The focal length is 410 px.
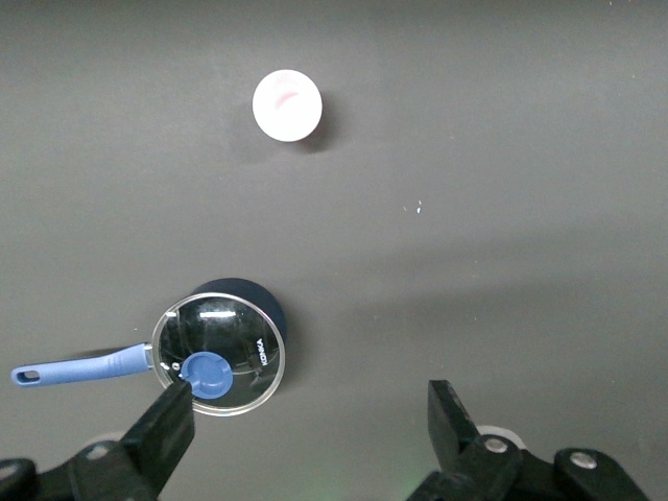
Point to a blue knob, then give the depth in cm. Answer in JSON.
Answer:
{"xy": [209, 374], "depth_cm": 46.4}

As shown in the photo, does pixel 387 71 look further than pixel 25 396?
No

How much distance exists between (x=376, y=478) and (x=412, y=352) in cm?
23.0

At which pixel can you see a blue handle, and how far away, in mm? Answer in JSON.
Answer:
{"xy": [78, 365], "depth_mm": 529}

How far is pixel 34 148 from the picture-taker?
533 millimetres

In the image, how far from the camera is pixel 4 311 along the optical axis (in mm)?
585

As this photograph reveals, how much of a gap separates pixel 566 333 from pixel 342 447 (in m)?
0.384

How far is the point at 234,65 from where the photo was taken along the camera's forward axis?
0.511m

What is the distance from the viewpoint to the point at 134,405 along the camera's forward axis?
0.620 m

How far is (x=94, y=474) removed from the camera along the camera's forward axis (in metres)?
0.096

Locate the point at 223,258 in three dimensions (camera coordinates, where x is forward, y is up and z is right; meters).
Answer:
(0.569, -0.005, -0.160)

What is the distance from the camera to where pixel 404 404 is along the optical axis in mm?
624

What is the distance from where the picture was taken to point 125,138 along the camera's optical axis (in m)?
0.530

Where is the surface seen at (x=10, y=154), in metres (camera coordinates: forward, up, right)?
(0.534, 0.133, -0.435)

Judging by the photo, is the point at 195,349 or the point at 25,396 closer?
the point at 195,349

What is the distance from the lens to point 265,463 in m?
0.646

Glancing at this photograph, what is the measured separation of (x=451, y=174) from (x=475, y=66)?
5.43 inches

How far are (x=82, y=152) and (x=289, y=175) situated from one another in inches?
10.89

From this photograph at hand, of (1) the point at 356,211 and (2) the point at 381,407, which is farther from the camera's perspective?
(2) the point at 381,407
